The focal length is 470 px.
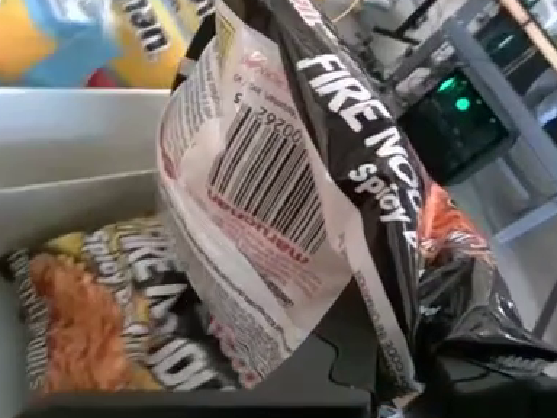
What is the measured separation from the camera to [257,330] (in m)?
0.126

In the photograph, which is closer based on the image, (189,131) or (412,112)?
(189,131)

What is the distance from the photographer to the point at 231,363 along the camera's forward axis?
5.57 inches

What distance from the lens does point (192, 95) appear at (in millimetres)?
135

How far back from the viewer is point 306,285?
0.112m

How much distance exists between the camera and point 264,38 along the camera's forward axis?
112 millimetres

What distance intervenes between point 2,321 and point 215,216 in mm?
119

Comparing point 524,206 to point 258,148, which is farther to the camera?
point 524,206

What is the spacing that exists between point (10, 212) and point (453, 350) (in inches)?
6.28

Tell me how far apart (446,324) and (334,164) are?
0.040 m

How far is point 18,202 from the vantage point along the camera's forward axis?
0.170 metres

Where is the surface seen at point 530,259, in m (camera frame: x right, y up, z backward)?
(1.630, -0.324, -2.862)

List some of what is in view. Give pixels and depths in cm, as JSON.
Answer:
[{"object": "dark fire-spicy packet", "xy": [298, 185], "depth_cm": 10.9}]

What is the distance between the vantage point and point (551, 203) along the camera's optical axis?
2.571 metres

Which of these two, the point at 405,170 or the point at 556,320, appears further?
the point at 556,320

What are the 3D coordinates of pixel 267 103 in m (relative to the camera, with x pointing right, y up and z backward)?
(-0.002, 0.025, -0.113)

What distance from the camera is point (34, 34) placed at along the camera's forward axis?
15.3cm

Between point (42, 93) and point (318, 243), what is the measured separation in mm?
118
